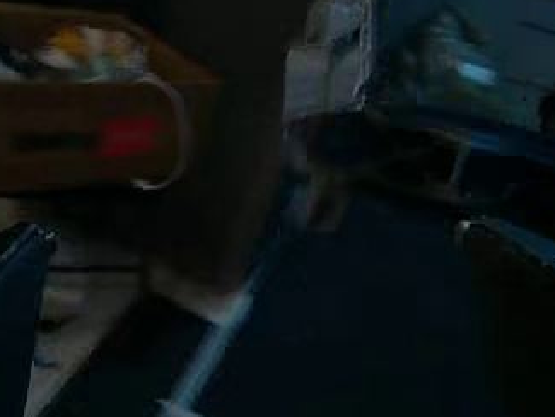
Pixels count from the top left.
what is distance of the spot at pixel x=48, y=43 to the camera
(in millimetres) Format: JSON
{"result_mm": 1008}
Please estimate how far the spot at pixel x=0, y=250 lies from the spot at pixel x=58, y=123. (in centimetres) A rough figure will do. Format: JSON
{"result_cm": 86}
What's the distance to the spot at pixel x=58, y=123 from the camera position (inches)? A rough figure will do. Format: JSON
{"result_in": 35}
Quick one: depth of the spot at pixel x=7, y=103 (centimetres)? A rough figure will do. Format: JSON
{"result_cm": 84}
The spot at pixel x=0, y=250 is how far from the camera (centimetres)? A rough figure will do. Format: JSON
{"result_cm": 9}
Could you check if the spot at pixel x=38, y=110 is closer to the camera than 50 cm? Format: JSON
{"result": false}
